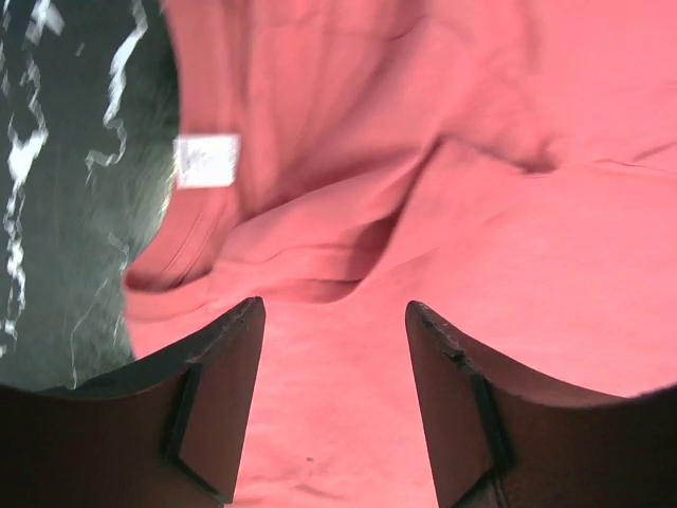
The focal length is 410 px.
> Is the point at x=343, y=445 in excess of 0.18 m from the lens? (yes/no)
Yes.
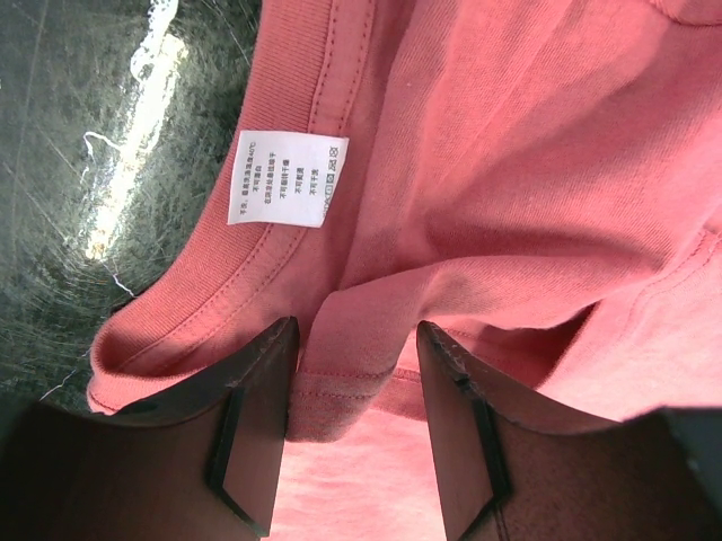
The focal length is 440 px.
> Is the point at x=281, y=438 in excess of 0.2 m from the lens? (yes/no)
No.
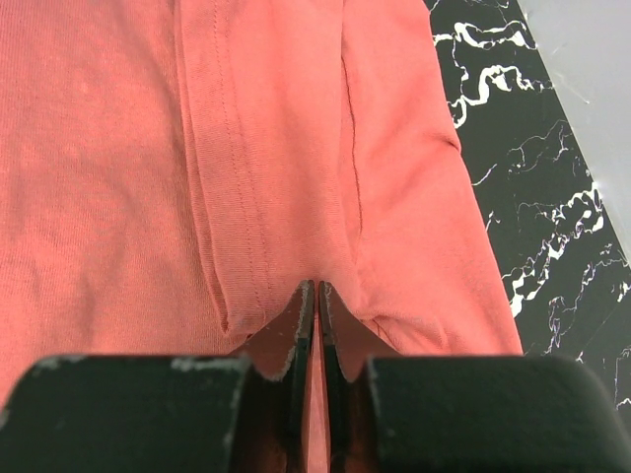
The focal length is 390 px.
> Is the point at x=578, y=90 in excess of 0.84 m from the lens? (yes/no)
No.
